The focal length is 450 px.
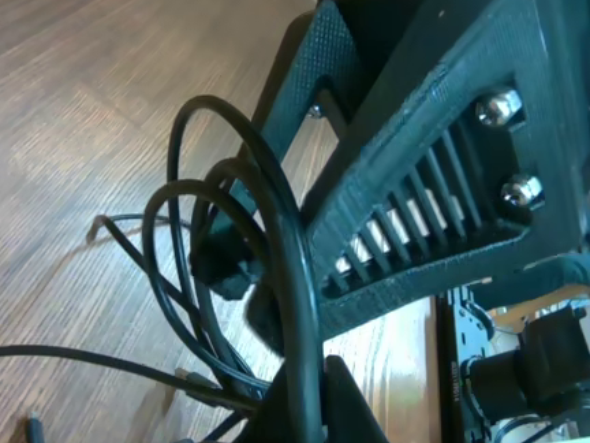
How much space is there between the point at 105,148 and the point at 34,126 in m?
0.047

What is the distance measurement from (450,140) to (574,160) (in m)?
0.029

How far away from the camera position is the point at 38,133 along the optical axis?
0.309 m

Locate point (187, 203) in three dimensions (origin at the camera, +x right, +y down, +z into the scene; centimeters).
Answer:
(-8.6, -1.5, 36.3)

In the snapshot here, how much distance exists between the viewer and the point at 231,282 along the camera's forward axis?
0.115 meters

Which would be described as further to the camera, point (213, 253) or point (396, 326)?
point (396, 326)

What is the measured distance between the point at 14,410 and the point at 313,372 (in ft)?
0.741

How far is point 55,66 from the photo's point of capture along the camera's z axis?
342 millimetres

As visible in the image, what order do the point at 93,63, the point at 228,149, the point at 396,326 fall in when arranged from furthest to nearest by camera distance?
the point at 396,326 → the point at 228,149 → the point at 93,63

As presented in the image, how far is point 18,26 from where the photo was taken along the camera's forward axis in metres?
0.337

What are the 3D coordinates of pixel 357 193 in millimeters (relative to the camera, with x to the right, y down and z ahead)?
(12, -5, 84)

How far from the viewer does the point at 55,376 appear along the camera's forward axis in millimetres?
249

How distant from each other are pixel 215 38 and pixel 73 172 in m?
0.256

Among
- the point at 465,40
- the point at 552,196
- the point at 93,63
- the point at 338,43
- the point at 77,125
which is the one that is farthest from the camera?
the point at 93,63

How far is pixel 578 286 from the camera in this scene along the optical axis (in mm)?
1423

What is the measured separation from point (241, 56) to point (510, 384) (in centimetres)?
45.0

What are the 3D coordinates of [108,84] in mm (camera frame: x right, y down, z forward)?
(-152, -112, 367)

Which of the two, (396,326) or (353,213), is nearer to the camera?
(353,213)

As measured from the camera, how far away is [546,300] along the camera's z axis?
4.857 ft

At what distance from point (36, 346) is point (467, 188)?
24.9cm

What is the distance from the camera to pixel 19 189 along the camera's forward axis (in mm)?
283

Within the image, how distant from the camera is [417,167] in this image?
0.315 feet
